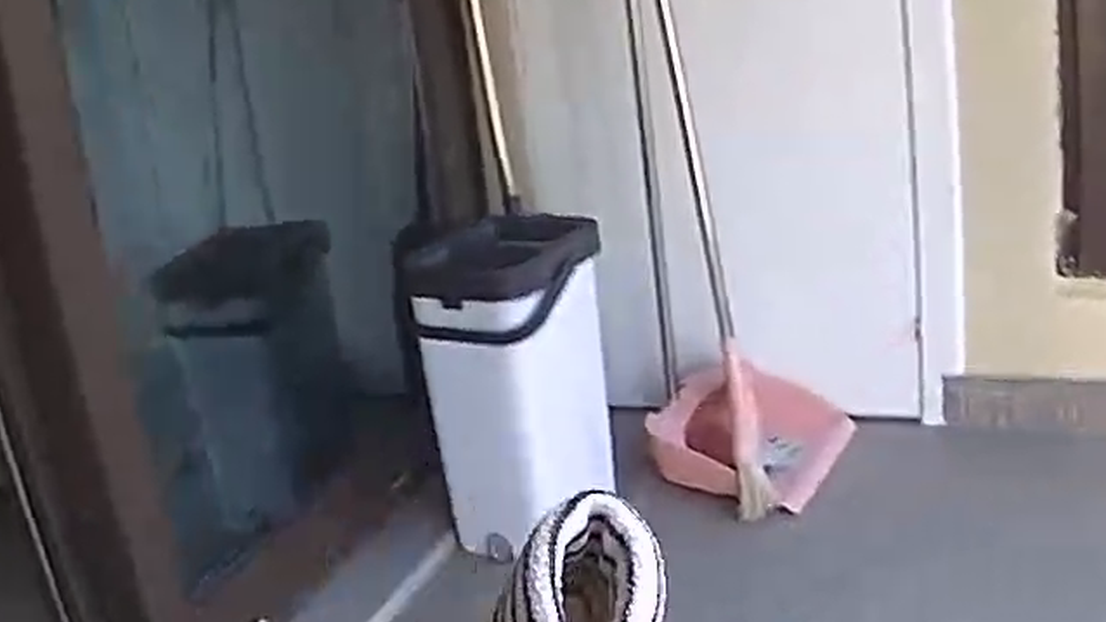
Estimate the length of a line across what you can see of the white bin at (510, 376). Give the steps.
True size ≈ 23.3 cm
Edges: (429, 399), (606, 364)
Apparent size = √((606 − 429)² + (399 − 364)²) = 180 px
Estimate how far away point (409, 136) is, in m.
1.871
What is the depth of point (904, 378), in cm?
185.2
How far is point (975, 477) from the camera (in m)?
1.701
